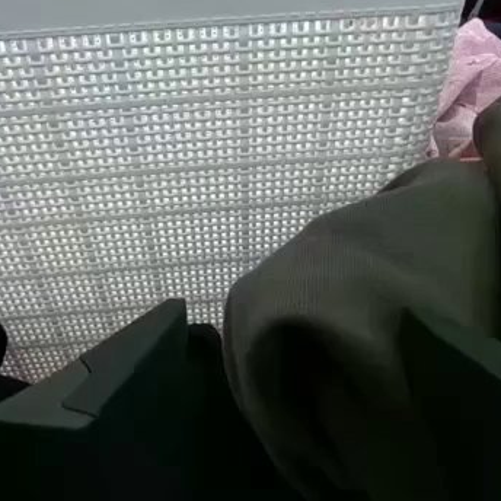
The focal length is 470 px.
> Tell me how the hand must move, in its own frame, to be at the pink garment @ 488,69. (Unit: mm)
198 mm right, 53 mm up, 346 mm forward
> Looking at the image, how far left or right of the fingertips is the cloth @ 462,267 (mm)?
41 mm right
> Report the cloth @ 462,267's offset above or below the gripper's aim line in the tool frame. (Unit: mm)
9 mm up
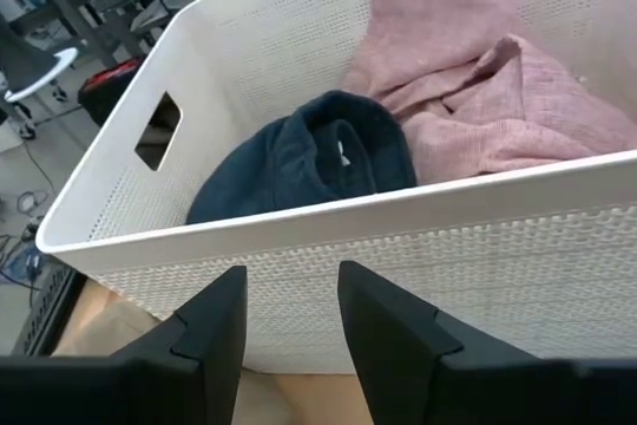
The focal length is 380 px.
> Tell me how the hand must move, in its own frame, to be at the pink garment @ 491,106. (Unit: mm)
141 mm right, 38 mm up, 165 mm forward
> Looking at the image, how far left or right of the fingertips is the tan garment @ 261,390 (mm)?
12 mm left
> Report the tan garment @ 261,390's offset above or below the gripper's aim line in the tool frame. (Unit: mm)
193 mm down
